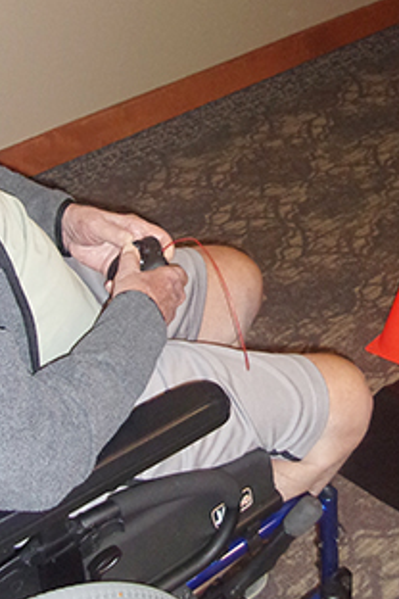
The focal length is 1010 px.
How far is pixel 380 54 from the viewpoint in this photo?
128 inches

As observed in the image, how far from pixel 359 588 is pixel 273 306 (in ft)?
2.39

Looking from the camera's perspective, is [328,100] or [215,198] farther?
[328,100]

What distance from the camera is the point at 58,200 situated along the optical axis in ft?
4.32

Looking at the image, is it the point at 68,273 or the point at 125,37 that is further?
the point at 125,37

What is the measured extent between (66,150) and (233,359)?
1.51 m

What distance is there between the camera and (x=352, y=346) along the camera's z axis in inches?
79.3

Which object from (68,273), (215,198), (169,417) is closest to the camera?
(169,417)

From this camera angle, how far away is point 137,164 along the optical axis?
2.68 metres

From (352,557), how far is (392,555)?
6 centimetres

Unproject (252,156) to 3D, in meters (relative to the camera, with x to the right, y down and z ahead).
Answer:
(0.14, -0.39, 2.68)

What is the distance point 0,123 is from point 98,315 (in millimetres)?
1465

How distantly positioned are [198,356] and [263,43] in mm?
1960

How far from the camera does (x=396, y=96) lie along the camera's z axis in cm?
297

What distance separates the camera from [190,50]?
2790 millimetres

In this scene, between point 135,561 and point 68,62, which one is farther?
point 68,62

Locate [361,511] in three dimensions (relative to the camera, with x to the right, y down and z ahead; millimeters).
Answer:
(265, 344, 1655)

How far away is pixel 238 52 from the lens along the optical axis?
2.91 metres

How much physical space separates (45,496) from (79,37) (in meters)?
1.85

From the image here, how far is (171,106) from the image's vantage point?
2.78 m

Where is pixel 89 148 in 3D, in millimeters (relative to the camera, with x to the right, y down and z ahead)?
(-290, -398, 2640)

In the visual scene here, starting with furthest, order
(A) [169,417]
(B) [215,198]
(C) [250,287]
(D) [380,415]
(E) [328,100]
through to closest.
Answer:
(E) [328,100] > (B) [215,198] > (D) [380,415] > (C) [250,287] > (A) [169,417]

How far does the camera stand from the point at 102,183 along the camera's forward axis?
2.59 metres
